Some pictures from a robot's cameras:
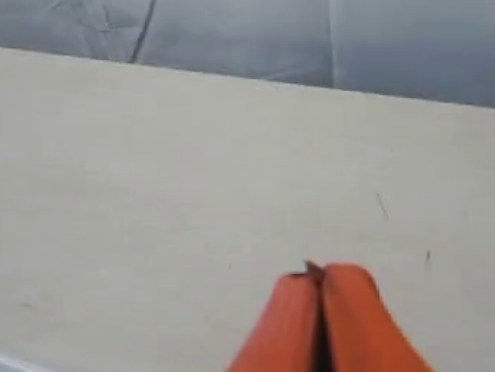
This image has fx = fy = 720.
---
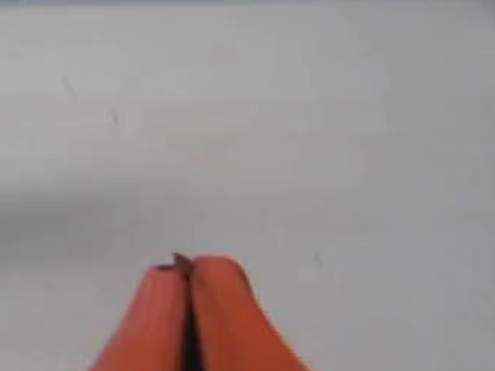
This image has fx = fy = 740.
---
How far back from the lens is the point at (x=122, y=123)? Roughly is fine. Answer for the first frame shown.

It's 64 cm away.

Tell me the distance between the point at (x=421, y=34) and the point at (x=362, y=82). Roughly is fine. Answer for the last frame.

My estimate is 10 cm.

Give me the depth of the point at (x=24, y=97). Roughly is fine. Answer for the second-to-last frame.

It's 69 cm away.

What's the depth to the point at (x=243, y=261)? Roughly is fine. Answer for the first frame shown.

Close to 51 cm.

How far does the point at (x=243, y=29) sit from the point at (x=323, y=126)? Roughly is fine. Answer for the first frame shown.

Somewhere around 16 cm.

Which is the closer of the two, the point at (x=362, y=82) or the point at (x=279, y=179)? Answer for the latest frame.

It's the point at (x=279, y=179).

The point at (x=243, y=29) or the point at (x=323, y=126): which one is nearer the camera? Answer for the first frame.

The point at (x=323, y=126) is nearer the lens.

